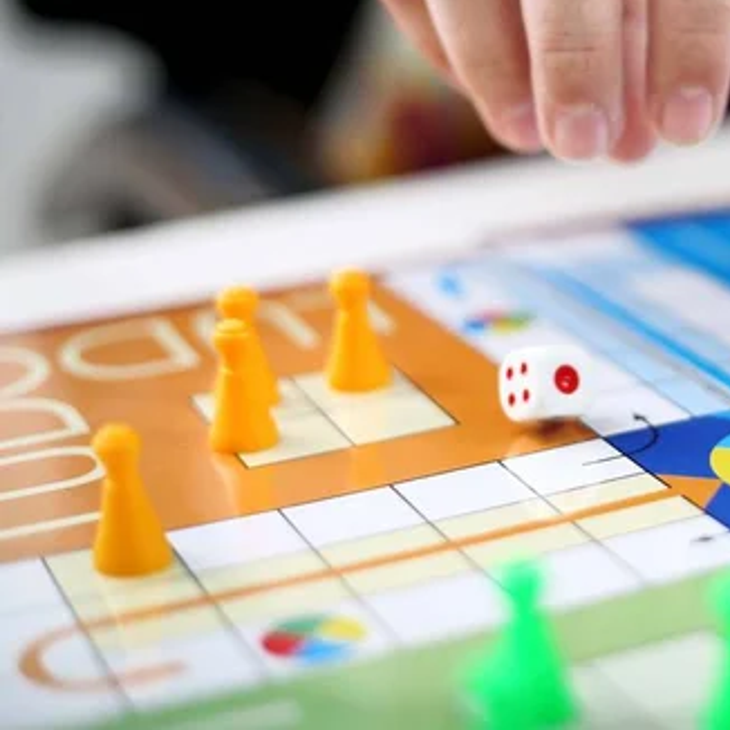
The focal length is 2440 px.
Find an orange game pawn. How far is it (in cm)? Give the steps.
Position in the image: (126, 511)
Edges: (113, 426), (135, 576)
Size in the image = sqrt((135 - 113)^2 + (576 - 426)^2) = 152 px
Actual size: about 2.5 cm
Depth = focal length * actual size / size in the image = 2440 * 2.5 / 152 = 40.1 cm
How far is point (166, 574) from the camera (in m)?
0.397
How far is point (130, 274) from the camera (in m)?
0.556
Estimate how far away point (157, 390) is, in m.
0.473
